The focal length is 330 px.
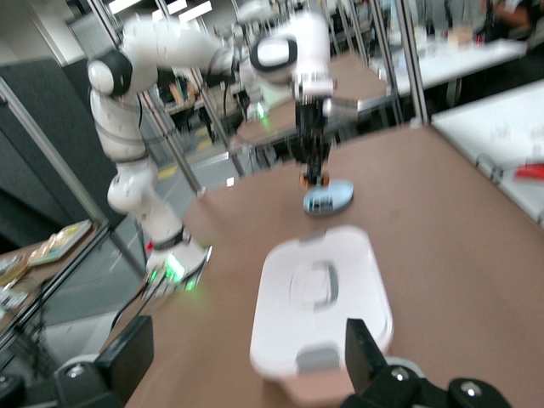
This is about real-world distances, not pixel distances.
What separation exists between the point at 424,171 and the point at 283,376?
86.6cm

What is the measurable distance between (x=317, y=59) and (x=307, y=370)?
645 millimetres

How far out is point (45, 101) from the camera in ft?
5.78

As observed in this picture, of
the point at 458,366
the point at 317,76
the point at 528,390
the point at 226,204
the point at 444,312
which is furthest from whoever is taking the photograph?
the point at 226,204

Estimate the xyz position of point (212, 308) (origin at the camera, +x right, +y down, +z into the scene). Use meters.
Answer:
(-0.172, 0.287, 0.909)

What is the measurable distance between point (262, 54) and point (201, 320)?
69.2cm

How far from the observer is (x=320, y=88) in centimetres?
75.5

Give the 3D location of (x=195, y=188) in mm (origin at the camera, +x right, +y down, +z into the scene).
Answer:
(-418, -91, 1743)

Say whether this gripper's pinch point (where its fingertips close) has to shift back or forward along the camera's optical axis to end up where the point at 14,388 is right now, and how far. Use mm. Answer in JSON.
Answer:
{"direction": "back", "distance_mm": 65}

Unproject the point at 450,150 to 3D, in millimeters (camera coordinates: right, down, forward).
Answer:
(626, -193, 1157)

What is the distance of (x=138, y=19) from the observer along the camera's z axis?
2.391 ft

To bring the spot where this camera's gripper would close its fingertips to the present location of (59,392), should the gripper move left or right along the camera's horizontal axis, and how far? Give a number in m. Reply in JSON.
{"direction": "left", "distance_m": 0.053}

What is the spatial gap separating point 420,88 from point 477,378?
3.955 ft

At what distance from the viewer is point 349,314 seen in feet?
1.70

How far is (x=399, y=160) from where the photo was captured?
1.24 m

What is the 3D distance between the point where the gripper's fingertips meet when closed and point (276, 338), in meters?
0.40

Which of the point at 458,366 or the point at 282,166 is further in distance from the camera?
the point at 282,166

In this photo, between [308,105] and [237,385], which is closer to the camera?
[237,385]

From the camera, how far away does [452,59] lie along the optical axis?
2217mm

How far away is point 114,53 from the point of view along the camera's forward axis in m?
0.73

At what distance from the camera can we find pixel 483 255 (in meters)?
0.72

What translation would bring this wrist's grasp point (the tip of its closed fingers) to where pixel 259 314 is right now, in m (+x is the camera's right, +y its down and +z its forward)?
(-0.015, 0.137, 0.426)

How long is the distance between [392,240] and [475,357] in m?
0.37

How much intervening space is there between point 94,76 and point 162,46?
166mm

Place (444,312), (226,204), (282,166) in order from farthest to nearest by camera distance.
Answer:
(282,166) → (226,204) → (444,312)

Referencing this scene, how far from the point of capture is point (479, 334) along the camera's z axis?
1.905ft

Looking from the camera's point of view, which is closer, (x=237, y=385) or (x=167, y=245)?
(x=237, y=385)
